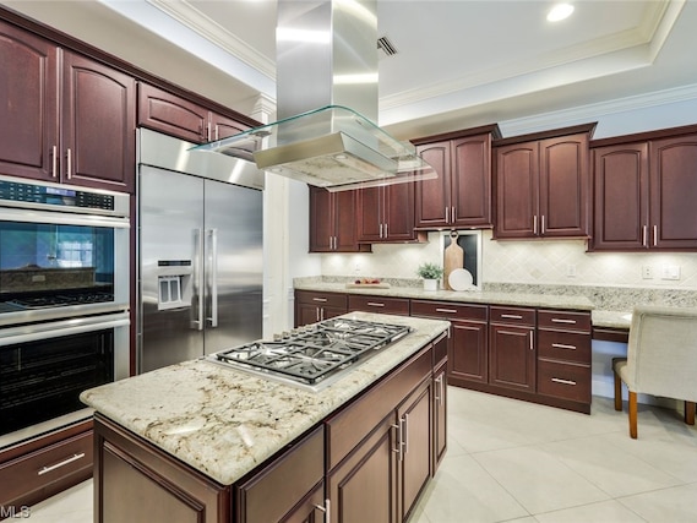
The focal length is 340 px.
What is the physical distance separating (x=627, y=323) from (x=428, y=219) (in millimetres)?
1986

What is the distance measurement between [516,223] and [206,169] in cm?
297

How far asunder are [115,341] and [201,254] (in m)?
0.81

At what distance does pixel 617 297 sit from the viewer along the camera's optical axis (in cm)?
333

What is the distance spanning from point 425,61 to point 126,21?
7.78ft

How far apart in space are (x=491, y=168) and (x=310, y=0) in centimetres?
257

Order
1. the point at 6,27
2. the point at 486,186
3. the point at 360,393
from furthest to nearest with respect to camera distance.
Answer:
the point at 486,186 > the point at 6,27 > the point at 360,393

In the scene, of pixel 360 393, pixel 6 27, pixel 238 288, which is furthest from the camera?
pixel 238 288

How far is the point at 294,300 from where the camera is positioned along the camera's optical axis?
448 centimetres

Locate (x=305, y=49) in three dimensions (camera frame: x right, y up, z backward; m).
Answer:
(-0.21, 1.03, -1.66)

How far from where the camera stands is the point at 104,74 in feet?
6.87

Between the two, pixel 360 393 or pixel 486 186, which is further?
pixel 486 186

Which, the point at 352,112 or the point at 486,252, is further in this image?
the point at 486,252

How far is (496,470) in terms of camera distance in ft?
7.29

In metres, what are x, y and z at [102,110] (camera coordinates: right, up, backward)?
(-1.52, 0.93, -2.08)

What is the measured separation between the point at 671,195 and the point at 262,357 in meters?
3.57

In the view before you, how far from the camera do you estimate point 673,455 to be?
240 centimetres

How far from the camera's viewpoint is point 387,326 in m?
2.01

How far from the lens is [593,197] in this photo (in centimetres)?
323

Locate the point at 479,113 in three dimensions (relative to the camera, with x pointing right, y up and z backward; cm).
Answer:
(137, 155, -363)

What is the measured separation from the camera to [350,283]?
445 cm

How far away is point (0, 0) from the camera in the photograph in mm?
2054

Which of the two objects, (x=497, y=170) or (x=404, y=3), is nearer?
(x=404, y=3)
